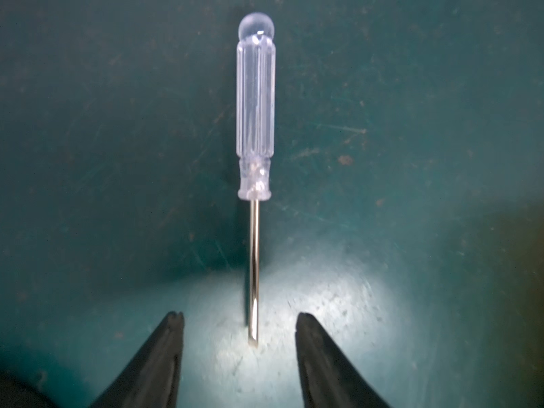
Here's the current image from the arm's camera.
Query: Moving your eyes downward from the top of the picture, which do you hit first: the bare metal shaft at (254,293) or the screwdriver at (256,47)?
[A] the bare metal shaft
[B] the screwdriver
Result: B
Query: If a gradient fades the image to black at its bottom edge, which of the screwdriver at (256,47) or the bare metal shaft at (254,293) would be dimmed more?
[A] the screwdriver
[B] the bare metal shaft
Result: B
